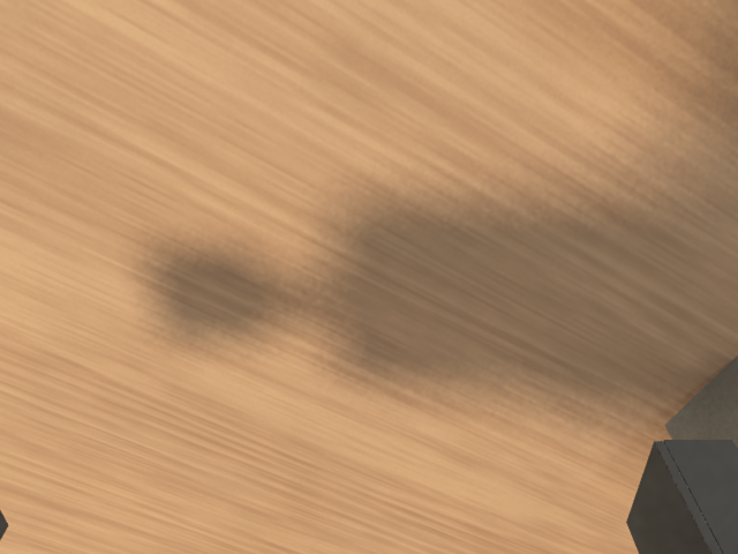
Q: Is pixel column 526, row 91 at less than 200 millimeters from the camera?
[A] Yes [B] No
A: A
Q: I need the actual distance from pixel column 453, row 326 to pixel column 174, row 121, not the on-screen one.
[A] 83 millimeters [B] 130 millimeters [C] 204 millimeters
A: A
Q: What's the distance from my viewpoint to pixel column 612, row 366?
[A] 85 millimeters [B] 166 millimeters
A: B
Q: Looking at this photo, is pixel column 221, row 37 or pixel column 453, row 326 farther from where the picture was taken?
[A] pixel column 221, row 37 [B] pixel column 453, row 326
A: B
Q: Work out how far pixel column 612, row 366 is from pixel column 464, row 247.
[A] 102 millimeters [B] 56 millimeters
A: B
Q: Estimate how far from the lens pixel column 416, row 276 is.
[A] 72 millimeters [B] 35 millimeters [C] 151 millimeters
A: C
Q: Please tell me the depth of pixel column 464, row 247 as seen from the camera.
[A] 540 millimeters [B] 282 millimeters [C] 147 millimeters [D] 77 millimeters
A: C
